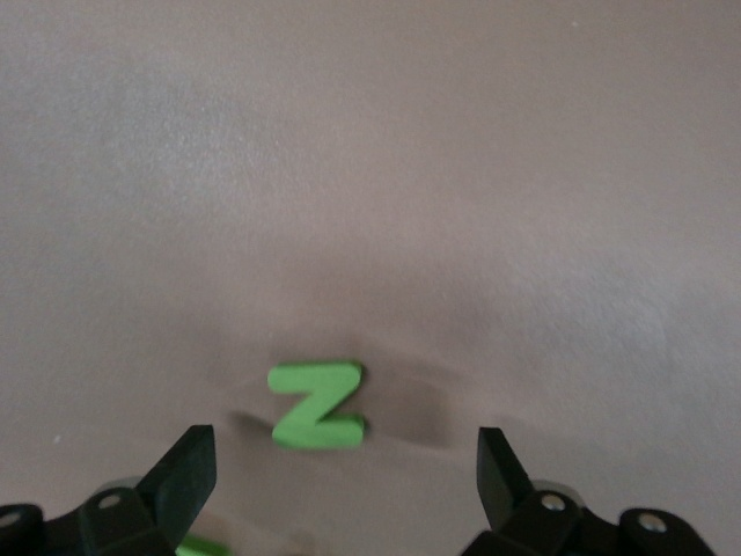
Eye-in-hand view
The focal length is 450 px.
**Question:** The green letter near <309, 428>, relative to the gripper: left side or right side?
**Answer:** To center on the green letter near <309, 428>, the arm must translate left.

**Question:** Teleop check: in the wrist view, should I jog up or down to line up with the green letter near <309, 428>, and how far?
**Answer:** The up/down move of the end effector in its own frame that lines it up with the green letter near <309, 428> is 11 millimetres up.

